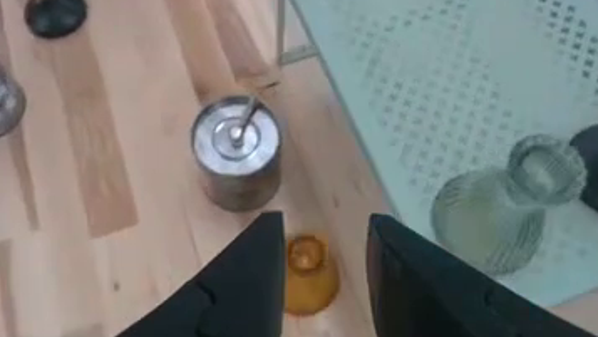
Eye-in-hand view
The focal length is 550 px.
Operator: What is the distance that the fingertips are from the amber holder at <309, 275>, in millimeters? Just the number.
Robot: 316
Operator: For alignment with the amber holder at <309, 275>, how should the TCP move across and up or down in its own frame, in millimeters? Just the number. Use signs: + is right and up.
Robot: [14, -185]
